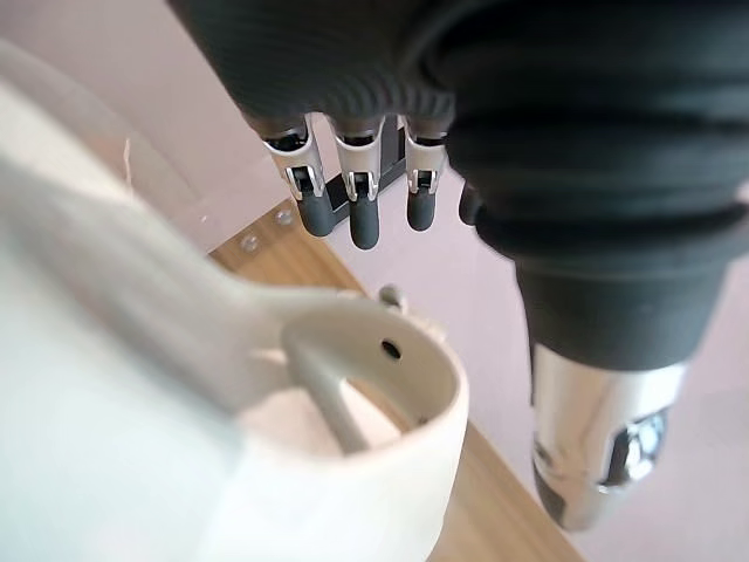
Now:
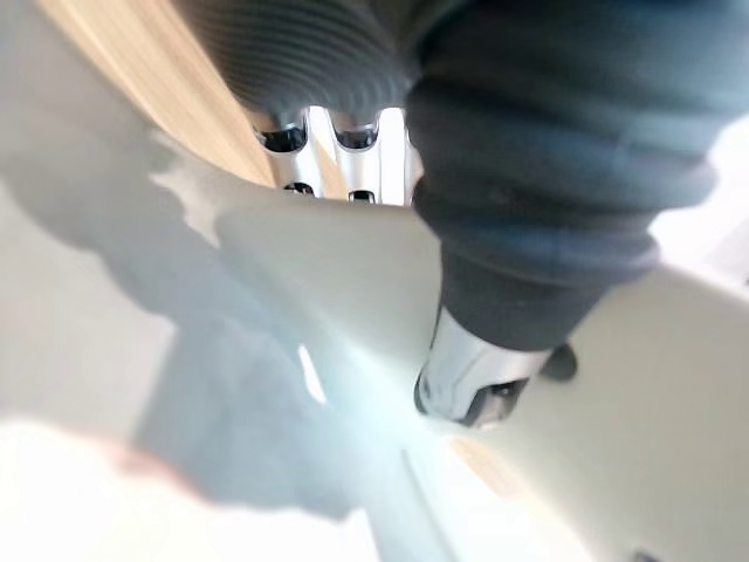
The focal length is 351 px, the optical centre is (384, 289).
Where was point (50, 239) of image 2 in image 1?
out of view
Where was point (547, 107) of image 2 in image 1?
on the gripper
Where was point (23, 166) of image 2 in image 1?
out of view
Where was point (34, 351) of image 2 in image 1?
out of view
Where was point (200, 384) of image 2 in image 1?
out of view
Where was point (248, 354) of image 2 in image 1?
out of view
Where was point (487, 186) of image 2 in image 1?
on the gripper
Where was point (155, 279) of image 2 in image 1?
out of view
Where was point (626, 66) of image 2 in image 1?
on the gripper
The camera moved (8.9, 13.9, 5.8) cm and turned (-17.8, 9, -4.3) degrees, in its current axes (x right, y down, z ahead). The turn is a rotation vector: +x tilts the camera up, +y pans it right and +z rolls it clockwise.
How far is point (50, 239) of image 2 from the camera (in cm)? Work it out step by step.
Same point in image 1: out of view, so can't triangulate
Estimated depth ~ 10.6 cm
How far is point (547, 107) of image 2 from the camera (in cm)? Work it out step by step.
Same point in image 1: it moves with the camera, so can't triangulate
Estimated depth ~ 5.1 cm
